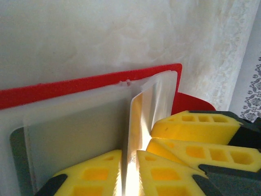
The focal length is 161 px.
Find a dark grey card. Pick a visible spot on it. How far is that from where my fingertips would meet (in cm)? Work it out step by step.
Where the fingertips would meet: pixel (129, 158), depth: about 9.4 cm
Dark grey card: pixel (17, 159), depth: about 5.4 cm
Forward = object depth - fingertip depth = 5.4 - 9.4 = -4.0 cm
Right of the fingertips: about -3.9 cm
Down from the fingertips: about -1.4 cm
Straight-line distance = sqrt(forward^2 + right^2 + down^2) = sqrt((-4.0)^2 + (-3.9)^2 + (-1.4)^2) = 5.8 cm
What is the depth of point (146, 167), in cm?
7.0
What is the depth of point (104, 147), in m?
0.087
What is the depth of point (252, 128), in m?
0.116
